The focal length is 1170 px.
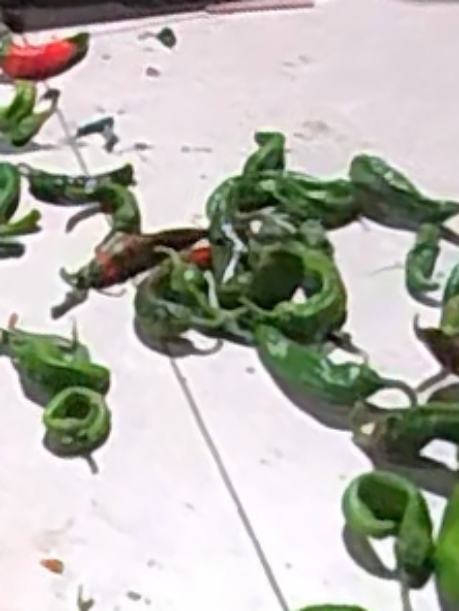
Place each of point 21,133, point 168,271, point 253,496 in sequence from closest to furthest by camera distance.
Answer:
point 253,496, point 168,271, point 21,133

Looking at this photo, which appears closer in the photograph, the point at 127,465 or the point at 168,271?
the point at 127,465

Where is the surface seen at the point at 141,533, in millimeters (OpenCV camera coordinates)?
(-43, 110, 581)

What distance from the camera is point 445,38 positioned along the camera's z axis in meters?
0.95

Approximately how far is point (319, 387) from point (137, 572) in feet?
0.49

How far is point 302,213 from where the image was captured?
772 mm

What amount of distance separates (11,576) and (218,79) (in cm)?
50.5

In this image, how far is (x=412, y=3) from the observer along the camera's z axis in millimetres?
1005

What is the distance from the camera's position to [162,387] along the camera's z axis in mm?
663

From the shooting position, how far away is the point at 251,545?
57.5 cm

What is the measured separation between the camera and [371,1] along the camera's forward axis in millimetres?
1020

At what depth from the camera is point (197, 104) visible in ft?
2.98

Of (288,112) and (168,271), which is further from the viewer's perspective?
(288,112)

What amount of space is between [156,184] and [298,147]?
0.11 m

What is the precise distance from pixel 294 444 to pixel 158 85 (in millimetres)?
408

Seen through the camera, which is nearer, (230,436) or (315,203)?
(230,436)

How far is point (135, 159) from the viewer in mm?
843

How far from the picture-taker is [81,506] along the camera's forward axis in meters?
0.60

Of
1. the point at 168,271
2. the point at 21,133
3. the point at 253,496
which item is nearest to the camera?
the point at 253,496

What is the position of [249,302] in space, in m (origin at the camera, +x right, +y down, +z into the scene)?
(0.011, -0.002, 0.687)

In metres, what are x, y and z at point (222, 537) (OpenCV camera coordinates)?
(-0.004, 0.111, 0.581)

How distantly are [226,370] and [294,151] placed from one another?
0.23m

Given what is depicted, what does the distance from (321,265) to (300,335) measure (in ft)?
0.20
